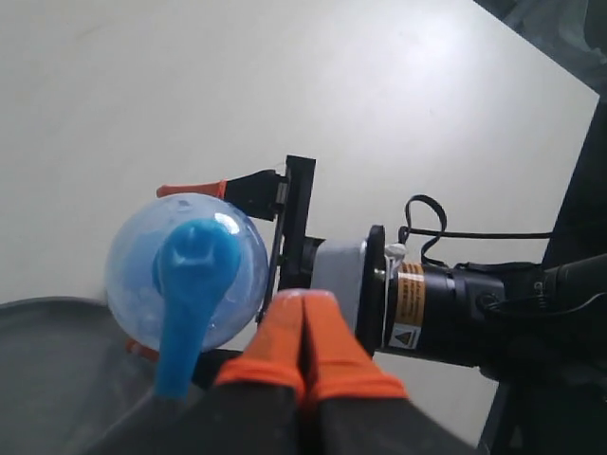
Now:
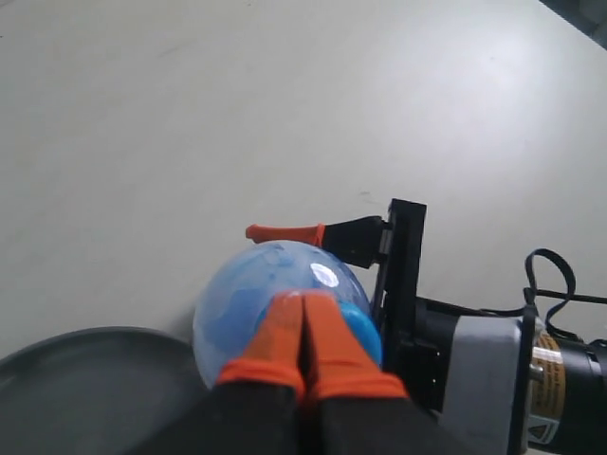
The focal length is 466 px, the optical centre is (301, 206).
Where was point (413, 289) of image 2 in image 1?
[303, 230]
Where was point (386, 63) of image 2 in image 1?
[300, 43]
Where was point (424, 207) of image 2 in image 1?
[313, 161]
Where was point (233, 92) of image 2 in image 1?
[153, 73]
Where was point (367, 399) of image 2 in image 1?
on the gripper
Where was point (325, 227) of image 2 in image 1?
[227, 183]
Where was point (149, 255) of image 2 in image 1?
[75, 229]
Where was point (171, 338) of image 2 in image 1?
[100, 303]
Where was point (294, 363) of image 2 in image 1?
on the gripper
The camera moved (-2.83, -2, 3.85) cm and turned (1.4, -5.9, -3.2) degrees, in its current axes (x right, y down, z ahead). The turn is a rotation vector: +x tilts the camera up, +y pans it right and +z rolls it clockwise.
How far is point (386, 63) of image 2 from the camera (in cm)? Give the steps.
Same point in image 1: (300, 43)
Lens distortion: small
Without the rotation = (300, 43) rotated by (-1.4, 5.9, 3.2) degrees = (357, 56)
Parallax in x = 357 - 386 = -29 px
Pixels from centre = 357 - 301 = 56 px
Depth = (focal length * move right - pixels from centre * move ahead) / parallax = (466 * (-2.83) - 56 * 3.85) / (-29) = (-1318.78 - 215.6) / (-29) = -1534.38 / (-29) = 52.9 cm
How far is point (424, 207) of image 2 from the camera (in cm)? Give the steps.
Same point in image 1: (313, 161)
Lens distortion: small
Without the rotation = (313, 161) rotated by (-1.4, 5.9, 3.2) degrees = (363, 174)
Parallax in x = 363 - 424 = -61 px
Pixels from centre = 363 - 301 = 62 px
Depth = (focal length * move right - pixels from centre * move ahead) / parallax = (466 * (-2.83) - 62 * 3.85) / (-61) = (-1318.78 - 238.7) / (-61) = -1557.48 / (-61) = 25.5 cm
